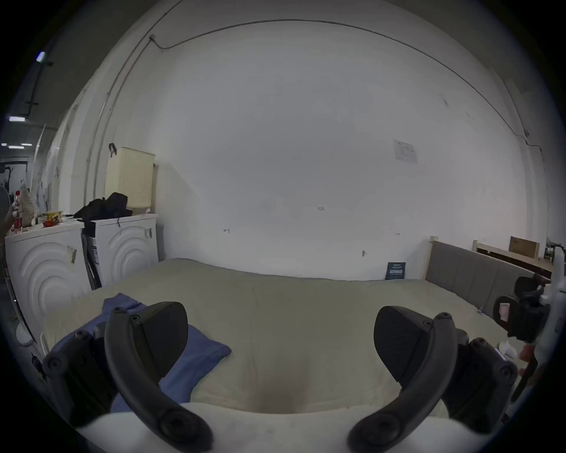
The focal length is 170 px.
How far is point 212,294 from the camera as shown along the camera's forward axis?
0.73 m

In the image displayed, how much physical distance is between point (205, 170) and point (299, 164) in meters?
0.69

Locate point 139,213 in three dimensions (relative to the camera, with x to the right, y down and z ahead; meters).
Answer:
(-1.101, -0.101, 0.972)

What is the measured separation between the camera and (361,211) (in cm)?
106.0

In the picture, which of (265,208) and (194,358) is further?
(265,208)

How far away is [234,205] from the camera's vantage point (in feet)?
3.67

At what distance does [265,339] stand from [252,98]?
4.820 feet

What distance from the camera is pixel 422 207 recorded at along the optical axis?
39.72 inches

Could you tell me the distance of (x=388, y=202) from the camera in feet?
3.40

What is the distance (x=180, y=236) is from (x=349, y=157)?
4.622 feet

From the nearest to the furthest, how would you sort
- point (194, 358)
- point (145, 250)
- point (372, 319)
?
point (194, 358)
point (372, 319)
point (145, 250)

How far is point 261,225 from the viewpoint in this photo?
1.12 meters

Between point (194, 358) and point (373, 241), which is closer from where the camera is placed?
point (194, 358)

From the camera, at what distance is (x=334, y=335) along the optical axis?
50.6 cm

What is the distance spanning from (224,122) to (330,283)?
1365 mm

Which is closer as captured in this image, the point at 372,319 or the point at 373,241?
the point at 372,319

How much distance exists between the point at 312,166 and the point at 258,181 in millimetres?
378

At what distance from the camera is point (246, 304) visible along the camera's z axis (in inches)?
27.26

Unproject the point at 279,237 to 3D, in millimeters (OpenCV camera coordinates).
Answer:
(-26, 67, 1114)

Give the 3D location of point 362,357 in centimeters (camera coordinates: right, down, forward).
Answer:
(24.8, 41.1, 38.3)

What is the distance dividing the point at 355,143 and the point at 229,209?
1.00 m

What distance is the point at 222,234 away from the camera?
114.6cm

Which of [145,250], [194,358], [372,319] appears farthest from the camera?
[145,250]
